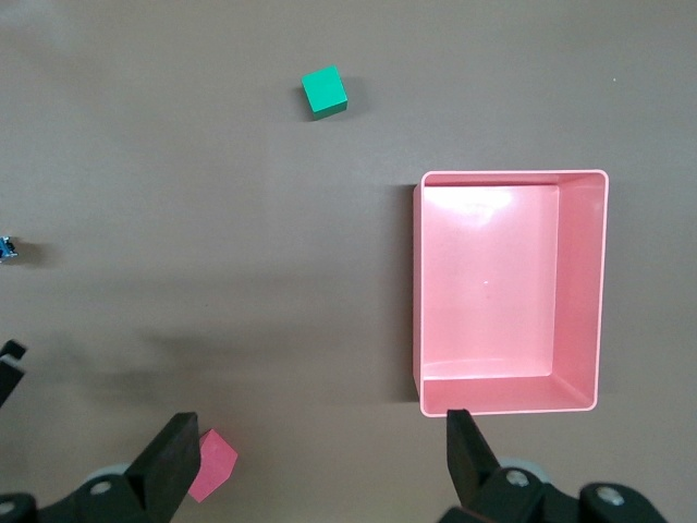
[request] Please tell me the depth of the point at (504, 408) as seen from the camera.
[reply] 567 mm
[request] What's the straight distance from the point at (263, 453) over to the point at (150, 65)?
[reply] 600 mm
[request] What's the 3D distance the point at (337, 440) to the point at (674, 328)?
[reply] 563 mm
[request] What distance is the point at (256, 201) from the camera at?
[reply] 616 mm
[request] Work out how far the point at (337, 440) is from the camera's viewpoint.
[reply] 664 mm
[request] What is the direct line distance between the point at (672, 268) and the point at (504, 408)?
[reply] 357 mm
[request] What is the distance between the camera and the point at (674, 328)?
[reply] 661 mm
[request] How far is the point at (150, 65) from where the picture was taken?
[reply] 587 mm
